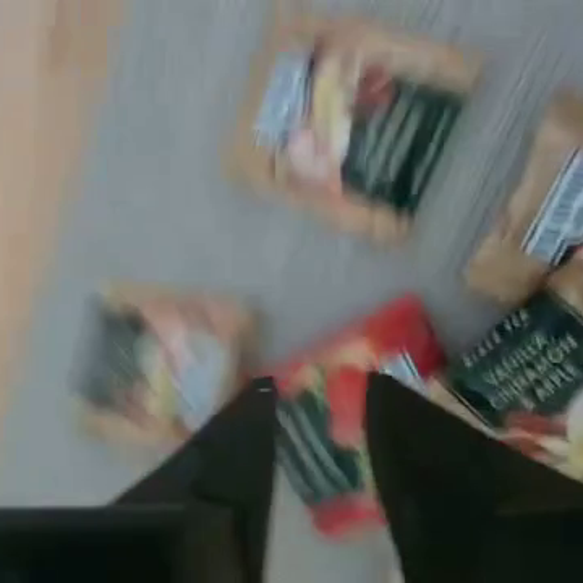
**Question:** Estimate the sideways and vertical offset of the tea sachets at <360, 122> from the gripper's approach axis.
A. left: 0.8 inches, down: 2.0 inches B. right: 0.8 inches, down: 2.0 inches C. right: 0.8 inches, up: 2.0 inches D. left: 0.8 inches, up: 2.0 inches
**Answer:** C. right: 0.8 inches, up: 2.0 inches

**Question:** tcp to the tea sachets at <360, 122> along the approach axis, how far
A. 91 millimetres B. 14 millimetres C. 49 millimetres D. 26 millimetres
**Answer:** A. 91 millimetres

